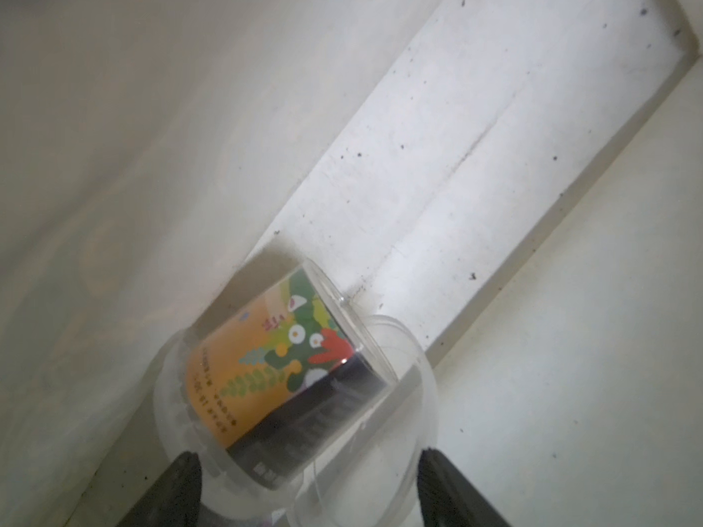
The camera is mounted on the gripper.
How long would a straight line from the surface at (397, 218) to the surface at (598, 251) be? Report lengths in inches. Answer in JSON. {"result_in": 3.4}
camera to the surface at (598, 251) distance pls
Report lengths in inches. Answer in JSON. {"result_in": 6.4}
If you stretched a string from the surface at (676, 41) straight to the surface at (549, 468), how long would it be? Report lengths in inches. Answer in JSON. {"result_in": 6.8}
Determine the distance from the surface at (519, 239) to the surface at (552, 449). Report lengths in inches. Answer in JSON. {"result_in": 3.5}
